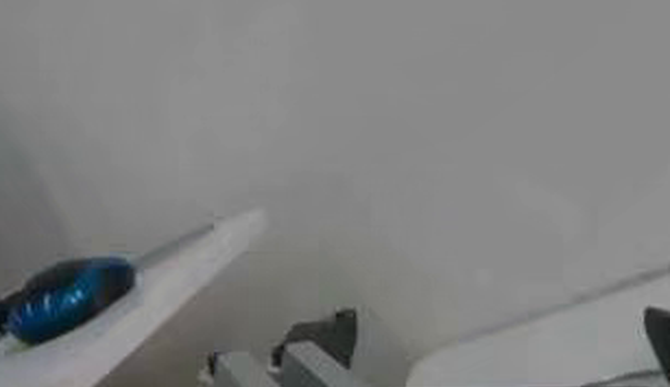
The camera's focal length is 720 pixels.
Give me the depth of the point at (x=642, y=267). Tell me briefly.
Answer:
The z-distance from the camera to the point at (x=642, y=267) is 66.1 cm.
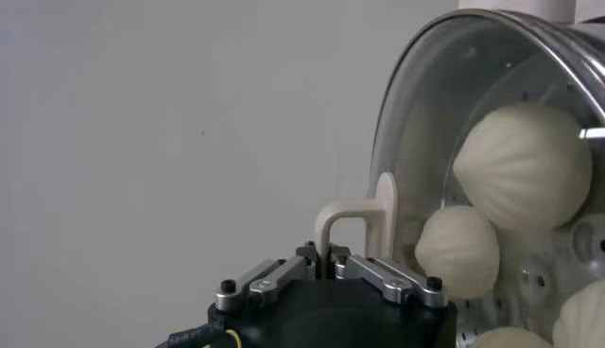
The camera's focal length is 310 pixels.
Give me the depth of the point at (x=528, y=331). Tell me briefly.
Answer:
The z-distance from the camera to the point at (x=528, y=331) is 20.2 cm.
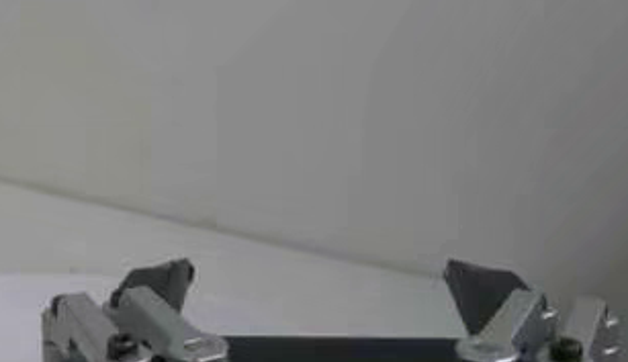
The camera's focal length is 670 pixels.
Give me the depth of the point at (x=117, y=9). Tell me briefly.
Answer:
The z-distance from the camera to the point at (x=117, y=9) is 52.2 cm.
